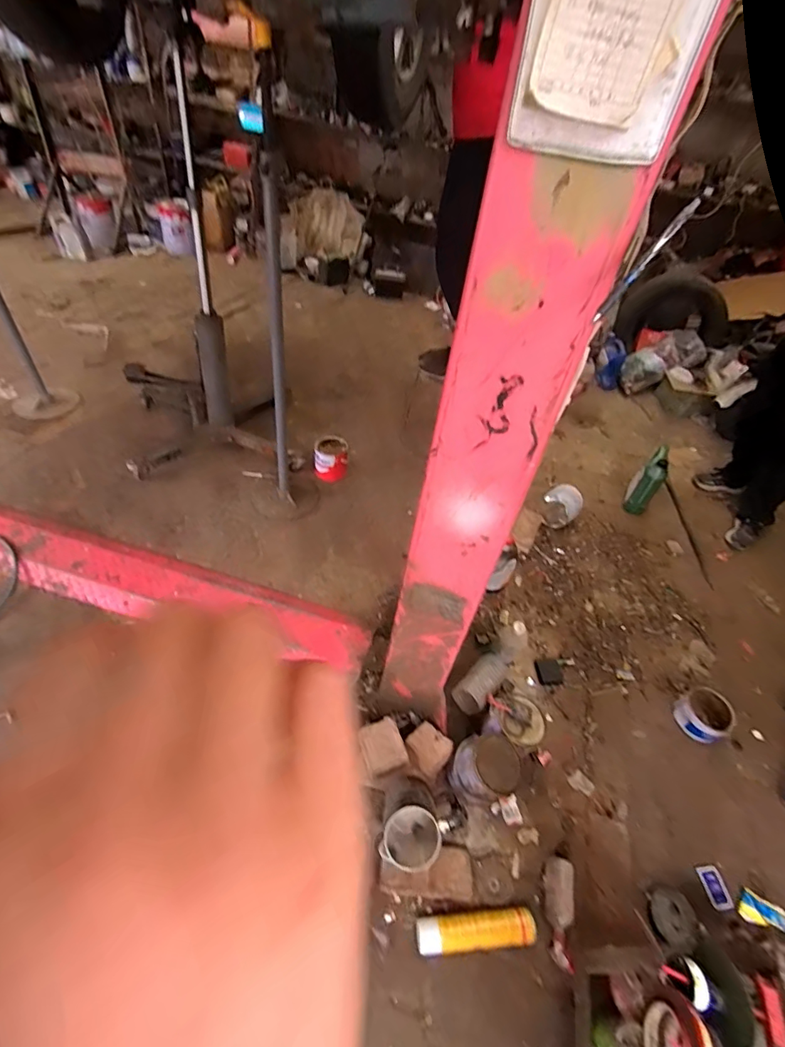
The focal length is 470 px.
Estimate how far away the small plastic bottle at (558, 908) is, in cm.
120.1
